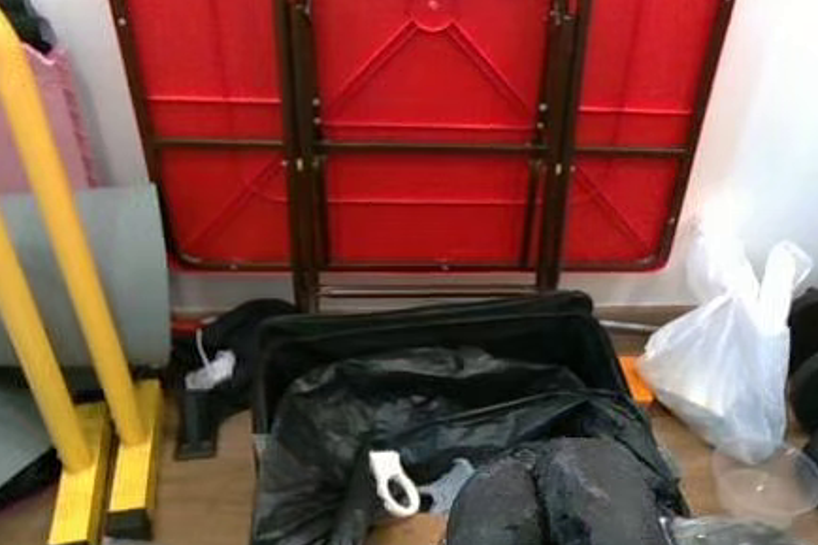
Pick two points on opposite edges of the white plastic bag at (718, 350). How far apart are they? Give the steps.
Real size ~ 34.1 cm
Endpoints: (705, 437), (737, 238)
Size in pixels = sqrt((737 - 705)**2 + (437 - 238)**2) = 202 px
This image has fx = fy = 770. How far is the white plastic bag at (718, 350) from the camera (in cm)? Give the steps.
Depth = focal length * real size / size in pixels = 770 * 34.1 / 202 = 130.0 cm
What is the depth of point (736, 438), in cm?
125.9
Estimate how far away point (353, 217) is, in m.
1.214
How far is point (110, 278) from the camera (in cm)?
102.0
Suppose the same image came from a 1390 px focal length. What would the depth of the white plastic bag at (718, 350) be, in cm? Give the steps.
Depth = focal length * real size / size in pixels = 1390 * 34.1 / 202 = 234.6 cm
